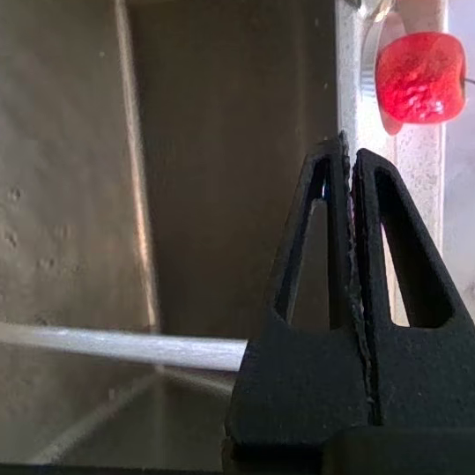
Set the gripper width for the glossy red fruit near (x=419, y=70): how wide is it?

7.3 centimetres

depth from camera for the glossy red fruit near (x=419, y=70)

47.0 centimetres

